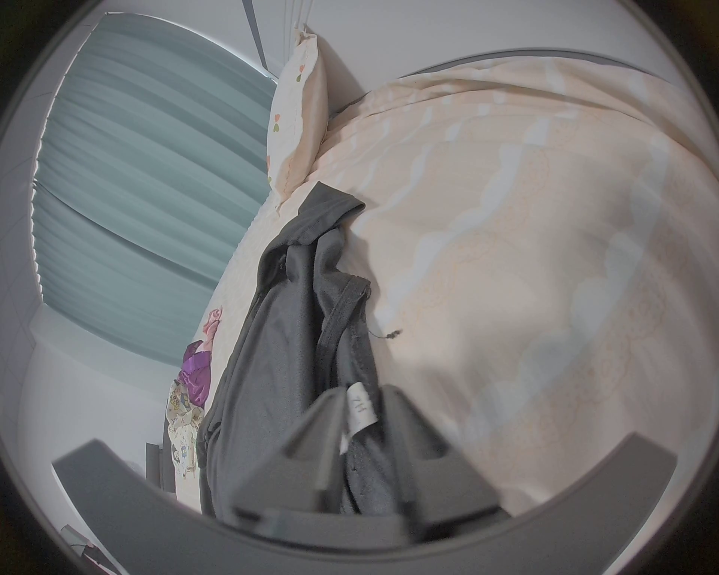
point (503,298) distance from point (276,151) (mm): 518
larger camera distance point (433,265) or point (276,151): point (276,151)
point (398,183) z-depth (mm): 158
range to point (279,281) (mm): 225
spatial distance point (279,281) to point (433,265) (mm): 184
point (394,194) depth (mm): 156
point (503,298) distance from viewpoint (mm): 69
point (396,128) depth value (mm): 218
